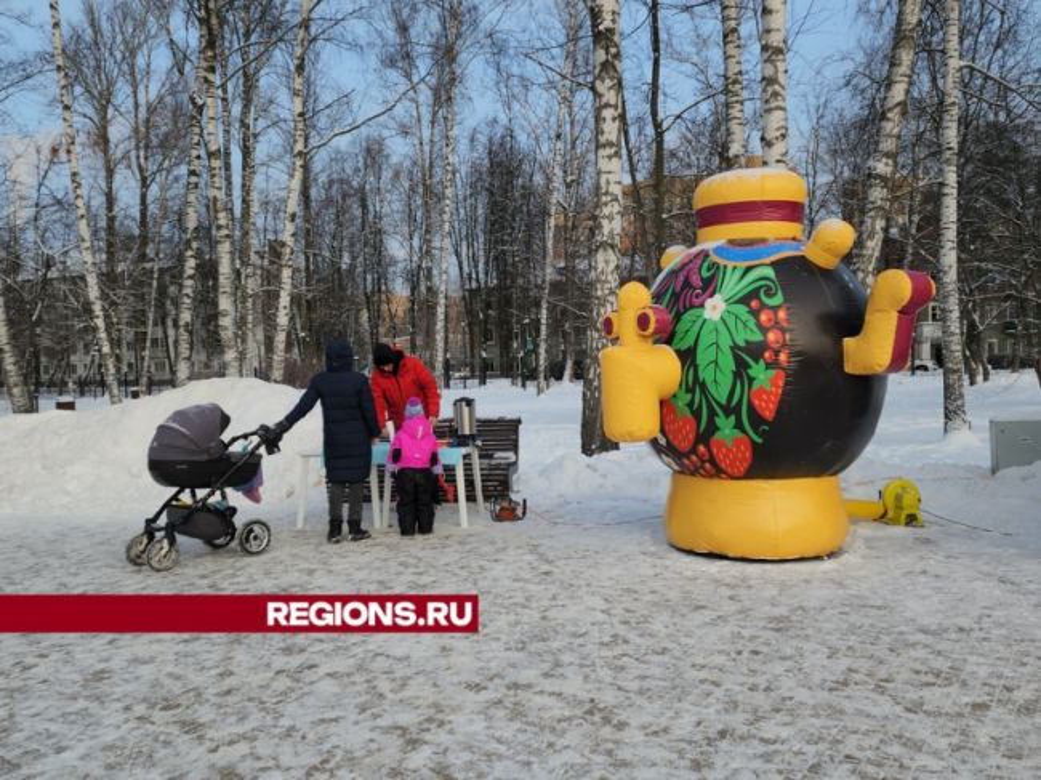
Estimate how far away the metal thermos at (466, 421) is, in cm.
800.8
